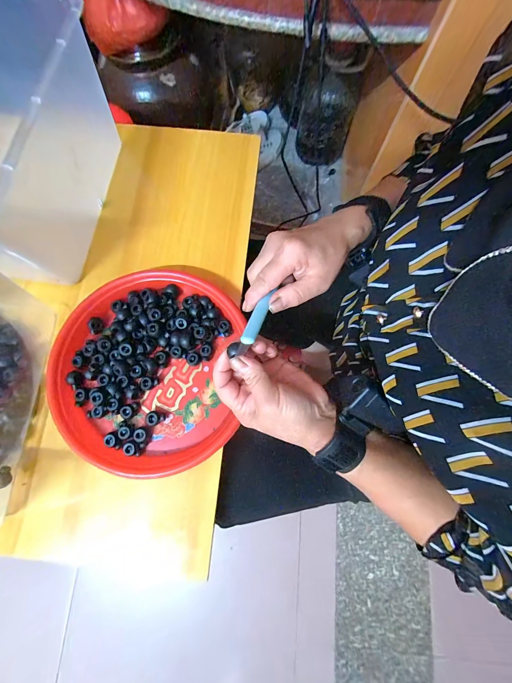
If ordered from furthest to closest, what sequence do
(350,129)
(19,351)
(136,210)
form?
(350,129), (136,210), (19,351)

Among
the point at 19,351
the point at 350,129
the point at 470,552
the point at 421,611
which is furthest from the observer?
the point at 350,129

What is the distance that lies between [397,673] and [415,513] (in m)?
0.845

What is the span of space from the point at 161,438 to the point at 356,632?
2.732 feet

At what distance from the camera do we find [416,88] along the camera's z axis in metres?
0.438

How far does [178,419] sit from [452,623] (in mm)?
940

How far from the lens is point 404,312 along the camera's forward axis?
8.57 inches

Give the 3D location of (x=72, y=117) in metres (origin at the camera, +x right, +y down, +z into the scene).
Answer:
(-0.260, -0.318, 0.381)

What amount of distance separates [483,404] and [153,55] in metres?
0.982

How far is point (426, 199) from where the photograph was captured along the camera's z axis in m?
0.203

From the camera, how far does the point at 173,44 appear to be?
671 millimetres

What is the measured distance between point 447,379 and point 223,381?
0.179m

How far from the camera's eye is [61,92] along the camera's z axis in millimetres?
350

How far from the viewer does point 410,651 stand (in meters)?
0.687

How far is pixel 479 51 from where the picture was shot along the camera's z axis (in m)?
0.388

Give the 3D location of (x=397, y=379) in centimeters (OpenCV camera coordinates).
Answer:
(11.0, 2.9, 20.9)

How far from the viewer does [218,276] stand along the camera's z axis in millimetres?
367

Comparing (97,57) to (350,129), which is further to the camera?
(350,129)

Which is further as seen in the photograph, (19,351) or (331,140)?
(331,140)

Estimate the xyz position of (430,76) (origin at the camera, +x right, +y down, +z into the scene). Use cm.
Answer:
(27.4, -41.5, 42.2)

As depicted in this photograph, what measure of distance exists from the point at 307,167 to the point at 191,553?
1.068 meters

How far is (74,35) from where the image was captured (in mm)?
294

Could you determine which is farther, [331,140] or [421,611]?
[331,140]
